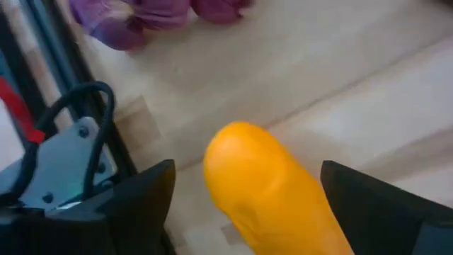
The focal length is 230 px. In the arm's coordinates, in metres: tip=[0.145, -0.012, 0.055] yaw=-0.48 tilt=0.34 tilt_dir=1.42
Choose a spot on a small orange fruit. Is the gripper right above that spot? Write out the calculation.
Small orange fruit: at (272, 188)
Where the gripper would land: (250, 160)
Offset right in the picture ≈ 0.012 m
Offset up in the picture ≈ -0.015 m
Picture right, in the arm's axes = (cos(yaw), sin(yaw)) = (cos(-0.48), sin(-0.48)) = (0.887, -0.462)
Picture up, in the arm's axes = (-sin(yaw), cos(yaw)) = (0.462, 0.887)
Move = offset right × picture right + offset up × picture up = 0.012 × (0.887, -0.462) + (-0.015) × (0.462, 0.887) = (0.004, -0.019) m
New position = tip + move = (0.145, -0.012) + (0.004, -0.019) = (0.149, -0.031) m
Distance to move = √(0.004² + (-0.019)²) = 0.019 m
Lined up (within 0.02 m)? 0.019 < 0.02, so yes
